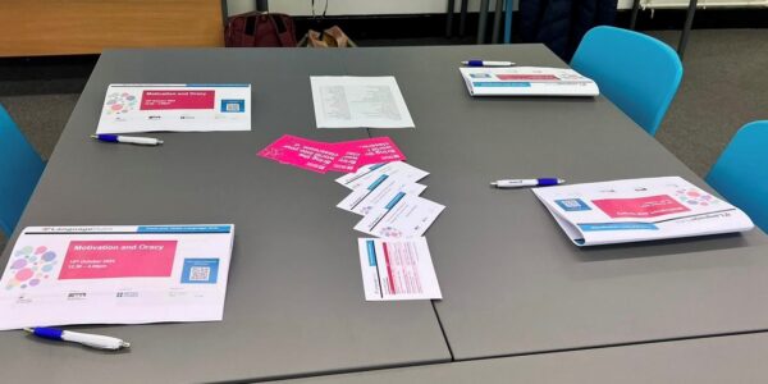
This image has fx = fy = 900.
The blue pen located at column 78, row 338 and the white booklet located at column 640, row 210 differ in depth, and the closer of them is the blue pen.
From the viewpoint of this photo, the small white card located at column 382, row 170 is 1.45m away.
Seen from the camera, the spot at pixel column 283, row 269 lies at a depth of 1.23m.
